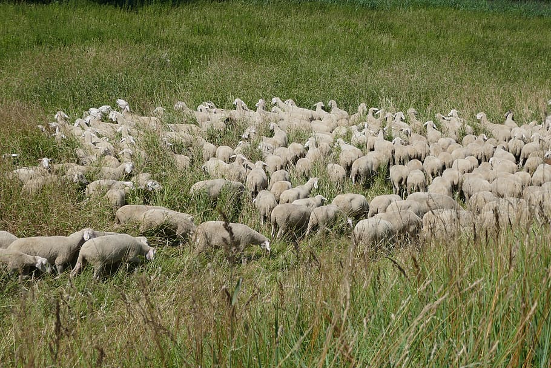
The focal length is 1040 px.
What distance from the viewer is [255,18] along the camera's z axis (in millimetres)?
33062

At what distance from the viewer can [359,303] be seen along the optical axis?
562cm

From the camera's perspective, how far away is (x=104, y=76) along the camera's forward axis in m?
21.4

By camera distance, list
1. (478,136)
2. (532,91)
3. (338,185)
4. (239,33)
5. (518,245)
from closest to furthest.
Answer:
(518,245) < (338,185) < (478,136) < (532,91) < (239,33)

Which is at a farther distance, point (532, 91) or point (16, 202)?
point (532, 91)

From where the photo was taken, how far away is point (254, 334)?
4922mm

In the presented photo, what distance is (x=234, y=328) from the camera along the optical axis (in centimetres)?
500

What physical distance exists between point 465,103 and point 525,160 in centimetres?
474

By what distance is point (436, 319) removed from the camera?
495 centimetres

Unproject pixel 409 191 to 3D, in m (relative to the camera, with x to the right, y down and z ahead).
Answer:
(1.73, 0.10, 13.39)

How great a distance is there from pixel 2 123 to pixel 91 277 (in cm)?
638

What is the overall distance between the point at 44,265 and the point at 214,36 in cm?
2082

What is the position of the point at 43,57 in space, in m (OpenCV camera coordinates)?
(-5.00, -2.71, 22.37)

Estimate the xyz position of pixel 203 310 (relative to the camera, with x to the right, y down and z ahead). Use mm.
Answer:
(-368, 649, 5332)

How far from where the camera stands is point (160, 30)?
1128 inches

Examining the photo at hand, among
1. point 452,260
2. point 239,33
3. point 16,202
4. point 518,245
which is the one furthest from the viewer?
point 239,33

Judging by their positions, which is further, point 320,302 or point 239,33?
point 239,33

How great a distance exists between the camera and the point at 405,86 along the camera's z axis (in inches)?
882

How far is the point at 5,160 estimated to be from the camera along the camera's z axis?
39.2 feet

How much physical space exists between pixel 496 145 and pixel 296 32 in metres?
15.7

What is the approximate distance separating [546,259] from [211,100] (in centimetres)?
1446

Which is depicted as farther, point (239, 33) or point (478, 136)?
point (239, 33)

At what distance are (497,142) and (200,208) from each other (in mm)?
6852
